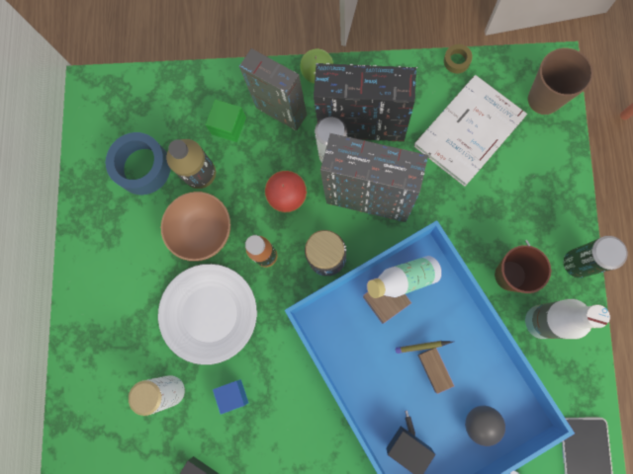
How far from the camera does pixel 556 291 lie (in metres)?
1.013

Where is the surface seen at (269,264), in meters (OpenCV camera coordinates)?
(-0.085, 0.049, 1.030)

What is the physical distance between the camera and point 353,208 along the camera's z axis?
105.0cm

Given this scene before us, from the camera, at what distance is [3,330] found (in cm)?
91.5

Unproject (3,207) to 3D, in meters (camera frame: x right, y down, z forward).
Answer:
(-0.507, -0.047, 0.925)

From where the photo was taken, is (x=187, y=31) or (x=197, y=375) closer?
(x=197, y=375)

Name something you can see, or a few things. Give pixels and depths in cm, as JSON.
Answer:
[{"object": "ball", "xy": [485, 426], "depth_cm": 91.7}, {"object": "box", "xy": [367, 99], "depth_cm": 90.1}, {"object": "bottle", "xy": [406, 277], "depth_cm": 93.0}]

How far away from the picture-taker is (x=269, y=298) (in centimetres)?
104.1

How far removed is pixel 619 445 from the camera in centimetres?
96.1

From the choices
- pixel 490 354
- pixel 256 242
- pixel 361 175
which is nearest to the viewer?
pixel 361 175

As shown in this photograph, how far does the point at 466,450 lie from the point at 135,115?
87.1 centimetres

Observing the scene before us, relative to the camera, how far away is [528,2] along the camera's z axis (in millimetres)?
1628

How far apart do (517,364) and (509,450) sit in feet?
0.479

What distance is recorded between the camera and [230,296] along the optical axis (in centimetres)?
104.2

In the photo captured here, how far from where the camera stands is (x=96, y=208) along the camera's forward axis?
3.582ft

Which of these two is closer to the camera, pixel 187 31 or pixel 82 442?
pixel 82 442

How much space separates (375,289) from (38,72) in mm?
727

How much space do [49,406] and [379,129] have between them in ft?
2.545
